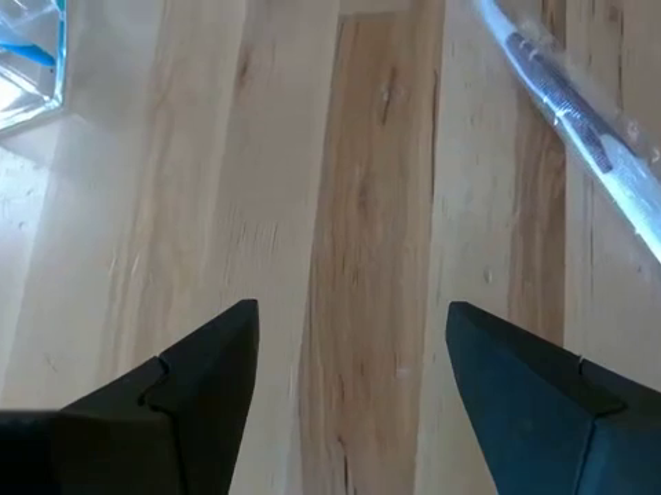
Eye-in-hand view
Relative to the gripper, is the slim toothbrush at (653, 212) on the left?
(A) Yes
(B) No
(B)
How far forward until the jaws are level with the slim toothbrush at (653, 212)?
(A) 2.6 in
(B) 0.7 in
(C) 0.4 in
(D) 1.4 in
(D)
